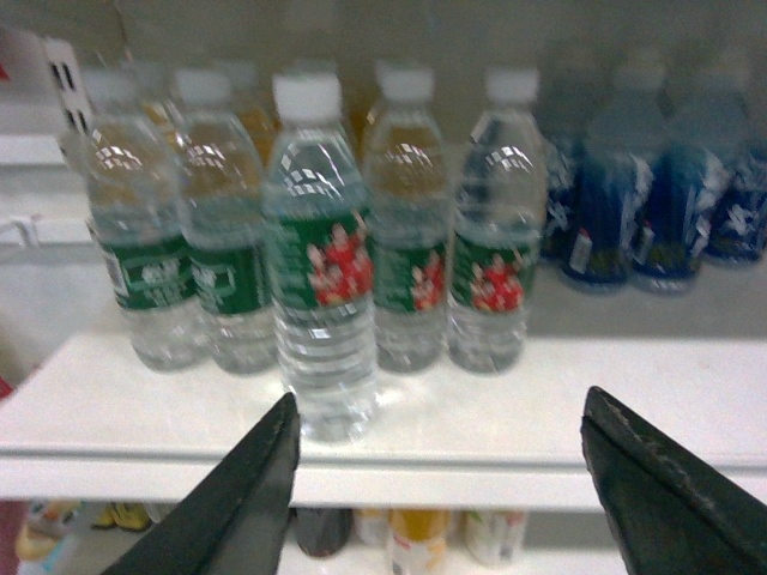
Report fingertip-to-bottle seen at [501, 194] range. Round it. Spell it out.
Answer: Twenty-four centimetres.
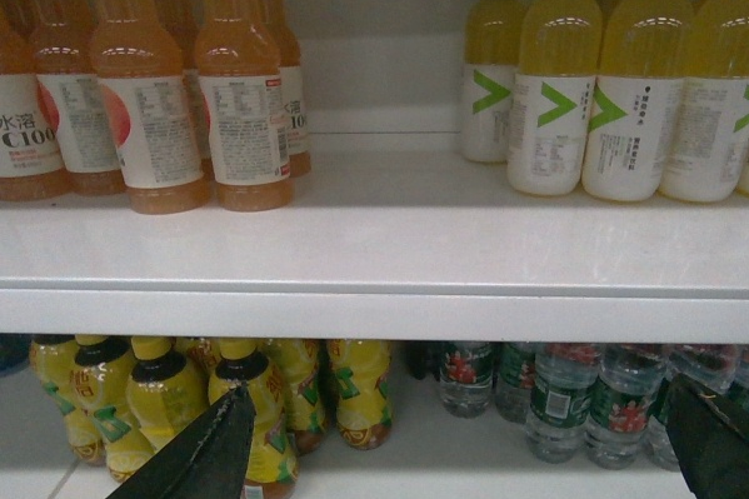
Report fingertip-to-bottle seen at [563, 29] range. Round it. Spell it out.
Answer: Thirty-eight centimetres.
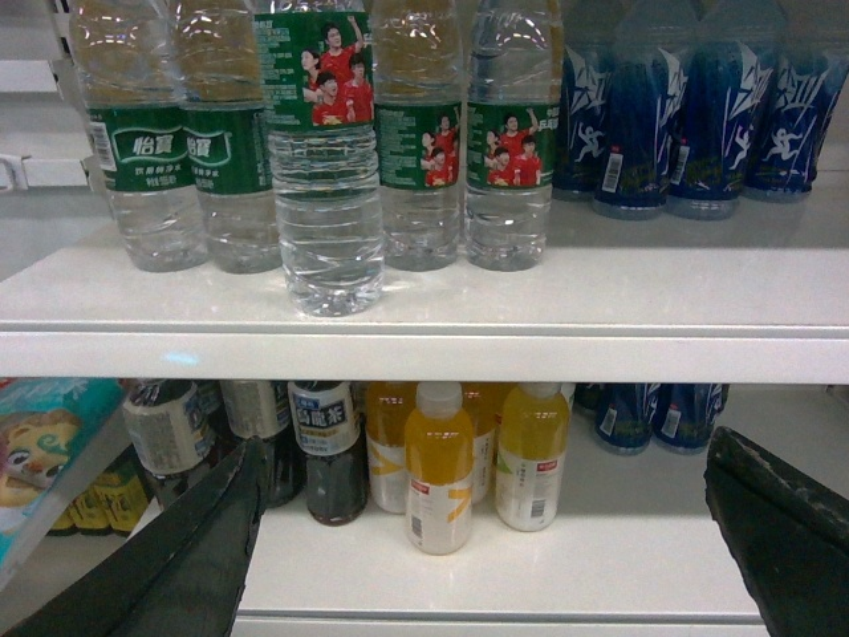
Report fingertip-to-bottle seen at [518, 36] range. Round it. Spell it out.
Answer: Thirty-one centimetres.
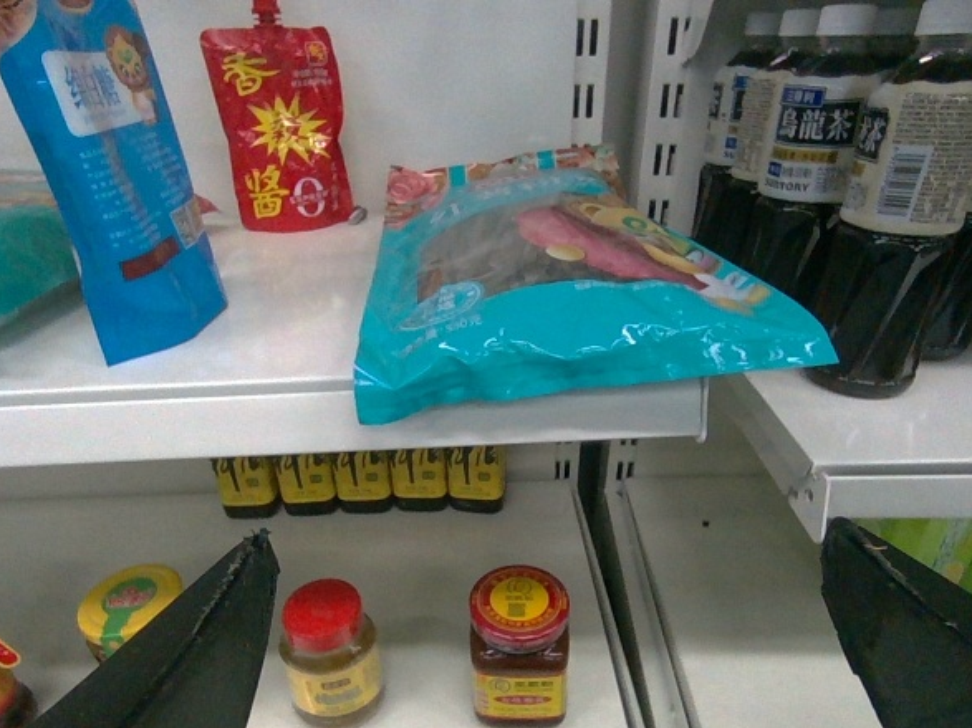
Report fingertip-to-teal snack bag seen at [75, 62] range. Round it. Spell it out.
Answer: Thirty-two centimetres.
